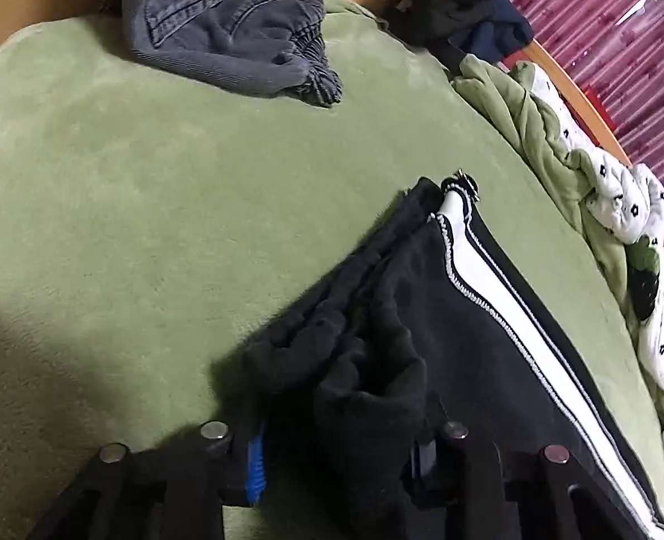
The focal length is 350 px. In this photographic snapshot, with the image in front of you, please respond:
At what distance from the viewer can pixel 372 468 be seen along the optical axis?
3.04 inches

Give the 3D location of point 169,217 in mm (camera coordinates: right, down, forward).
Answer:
(-57, -18, 111)

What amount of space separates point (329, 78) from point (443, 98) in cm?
36.0

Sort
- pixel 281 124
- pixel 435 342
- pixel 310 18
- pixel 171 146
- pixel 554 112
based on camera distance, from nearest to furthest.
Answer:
pixel 171 146
pixel 435 342
pixel 281 124
pixel 310 18
pixel 554 112

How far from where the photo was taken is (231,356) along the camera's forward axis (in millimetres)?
101

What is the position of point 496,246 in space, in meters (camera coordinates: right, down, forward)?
(0.117, -0.017, 0.226)

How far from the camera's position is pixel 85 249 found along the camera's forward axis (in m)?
0.09

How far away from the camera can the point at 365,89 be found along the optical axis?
12.20 inches

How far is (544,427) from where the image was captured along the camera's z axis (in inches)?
6.48

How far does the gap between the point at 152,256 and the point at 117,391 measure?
0.04 m

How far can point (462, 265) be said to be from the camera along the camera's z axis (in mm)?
194

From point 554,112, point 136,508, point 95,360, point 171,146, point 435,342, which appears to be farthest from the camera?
point 554,112

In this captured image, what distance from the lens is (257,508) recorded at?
0.257ft

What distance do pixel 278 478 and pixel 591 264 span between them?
2.554ft

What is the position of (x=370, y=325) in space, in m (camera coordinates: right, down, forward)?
(0.014, 0.020, 0.122)

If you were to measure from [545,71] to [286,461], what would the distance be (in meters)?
1.09

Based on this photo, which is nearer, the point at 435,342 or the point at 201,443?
the point at 201,443

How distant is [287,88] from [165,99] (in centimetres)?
9.7

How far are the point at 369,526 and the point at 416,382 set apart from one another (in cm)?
4.6

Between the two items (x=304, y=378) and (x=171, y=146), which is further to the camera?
(x=171, y=146)

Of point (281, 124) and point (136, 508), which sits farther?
point (281, 124)

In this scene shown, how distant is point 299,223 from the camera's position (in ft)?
0.50

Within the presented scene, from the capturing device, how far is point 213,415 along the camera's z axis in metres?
0.09
